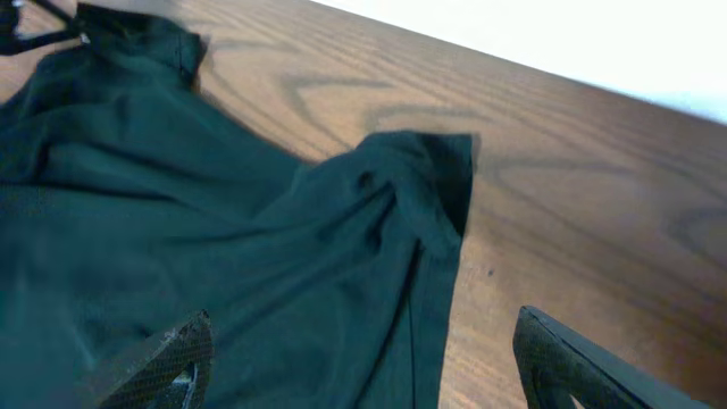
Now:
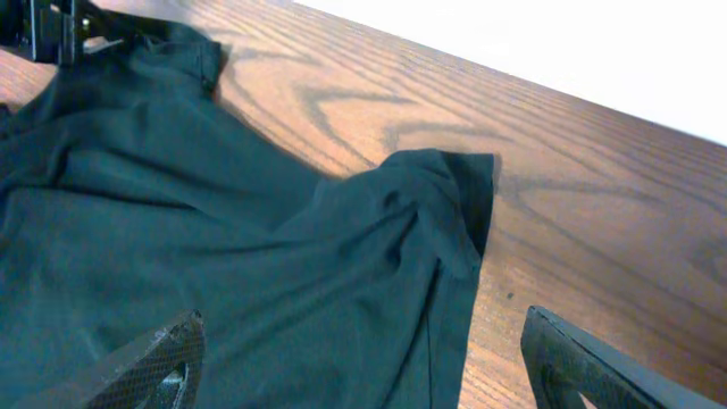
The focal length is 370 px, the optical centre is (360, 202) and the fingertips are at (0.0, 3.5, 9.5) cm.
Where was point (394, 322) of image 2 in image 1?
[376, 303]
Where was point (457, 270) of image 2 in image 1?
[437, 250]
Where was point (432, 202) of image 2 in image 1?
[407, 182]
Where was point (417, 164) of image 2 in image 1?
[392, 145]
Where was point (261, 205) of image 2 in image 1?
[241, 192]
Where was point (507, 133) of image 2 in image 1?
[485, 113]
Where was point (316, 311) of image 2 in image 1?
[298, 296]
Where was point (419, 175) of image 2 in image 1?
[393, 155]
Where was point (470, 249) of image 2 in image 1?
[448, 228]
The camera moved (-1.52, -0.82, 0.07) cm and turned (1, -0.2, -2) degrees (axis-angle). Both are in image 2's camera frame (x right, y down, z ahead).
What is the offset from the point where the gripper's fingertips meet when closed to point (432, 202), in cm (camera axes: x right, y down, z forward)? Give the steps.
Match in image 1: (407, 182)
Lens distortion: small
Corrected for the turn = (407, 182) rotated by (-1, 0.2, 2) degrees = (409, 190)
Disparity in x = 409 − 432 = -23 px
Pixels from centre = 409 − 360 = 49 px
Depth = (focal length × move right − pixels from centre × move ahead) / disparity = (370 × (-1.52) − 49 × 0.07) / (-23) = (-562.4 − 3.43) / (-23) = -565.83 / (-23) = 24.6 cm
Right of the camera = (x − centre x) × depth / focal length = (432 − 360) × 24.6 / 370 = 4.8 cm
Down from the camera = (y − centre y) × depth / focal length = (202 − 202) × 24.6 / 370 = 0.0 cm
Offset = (right, down, depth) − fingertips = (4.8, 0.0, 24.6) − (0.0, 3.5, 9.5) = (4.8, -3.5, 15.1) cm
Between the fingers? no
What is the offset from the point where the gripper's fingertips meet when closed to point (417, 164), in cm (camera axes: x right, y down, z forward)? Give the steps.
Match in image 1: (392, 145)
Lens distortion: small
Corrected for the turn = (392, 145) rotated by (-1, 0.2, 2) degrees = (395, 153)
Disparity in x = 395 − 417 = -22 px
Pixels from centre = 395 − 360 = 35 px
Depth = (focal length × move right − pixels from centre × move ahead) / disparity = (370 × (-1.52) − 35 × 0.07) / (-22) = (-562.4 − 2.45) / (-22) = -564.85 / (-22) = 25.7 cm
Right of the camera = (x − centre x) × depth / focal length = (417 − 360) × 25.7 / 370 = 4.0 cm
Down from the camera = (y − centre y) × depth / focal length = (164 − 202) × 25.7 / 370 = -2.6 cm
Offset = (right, down, depth) − fingertips = (4.0, -2.6, 25.7) − (0.0, 3.5, 9.5) = (4.0, -6.1, 16.2) cm
Between the fingers? no
